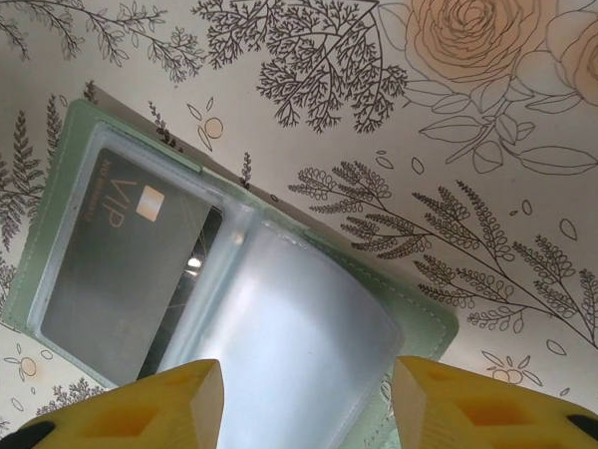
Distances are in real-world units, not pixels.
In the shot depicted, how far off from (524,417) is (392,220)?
0.072 m

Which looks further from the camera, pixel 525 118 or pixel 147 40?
pixel 147 40

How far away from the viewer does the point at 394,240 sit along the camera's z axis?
12.8 centimetres

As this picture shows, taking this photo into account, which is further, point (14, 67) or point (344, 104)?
point (14, 67)

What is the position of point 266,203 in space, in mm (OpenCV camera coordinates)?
(-11, -7, 136)

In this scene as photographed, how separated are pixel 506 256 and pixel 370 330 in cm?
5.0

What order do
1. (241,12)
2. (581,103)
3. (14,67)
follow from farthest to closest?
(14,67), (241,12), (581,103)

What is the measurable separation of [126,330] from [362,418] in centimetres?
9.5

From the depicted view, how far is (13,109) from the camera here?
164mm

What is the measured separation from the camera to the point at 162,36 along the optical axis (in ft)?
0.464

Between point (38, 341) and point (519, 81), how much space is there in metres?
0.215

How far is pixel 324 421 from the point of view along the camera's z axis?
0.466ft

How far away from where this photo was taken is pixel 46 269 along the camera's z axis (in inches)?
6.53

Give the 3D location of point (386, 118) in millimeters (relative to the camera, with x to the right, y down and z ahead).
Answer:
(28, -34, 124)

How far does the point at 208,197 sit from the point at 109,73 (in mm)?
66

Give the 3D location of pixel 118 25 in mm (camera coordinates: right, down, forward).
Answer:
(-68, -75, 146)

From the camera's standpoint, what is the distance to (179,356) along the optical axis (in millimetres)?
152

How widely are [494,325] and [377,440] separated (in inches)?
2.31

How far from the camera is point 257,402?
14.9 cm

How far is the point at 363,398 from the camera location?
5.39 inches

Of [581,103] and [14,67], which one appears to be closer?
[581,103]

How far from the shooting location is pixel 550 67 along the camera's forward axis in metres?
0.110

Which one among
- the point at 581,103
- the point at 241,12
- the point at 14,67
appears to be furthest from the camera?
the point at 14,67
